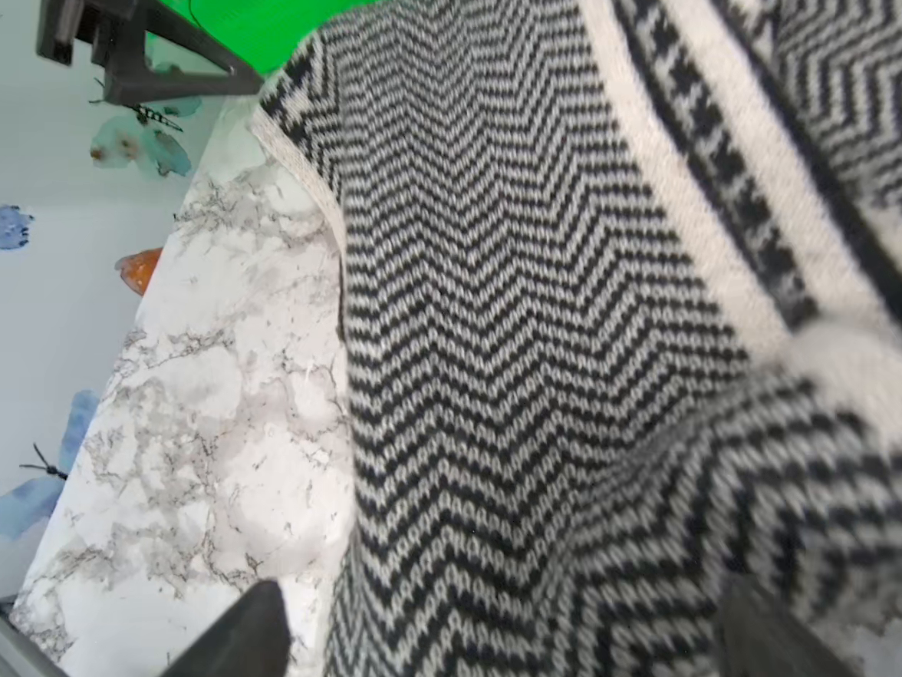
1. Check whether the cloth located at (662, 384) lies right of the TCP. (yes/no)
Yes
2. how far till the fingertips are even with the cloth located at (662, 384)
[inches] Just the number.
3.8
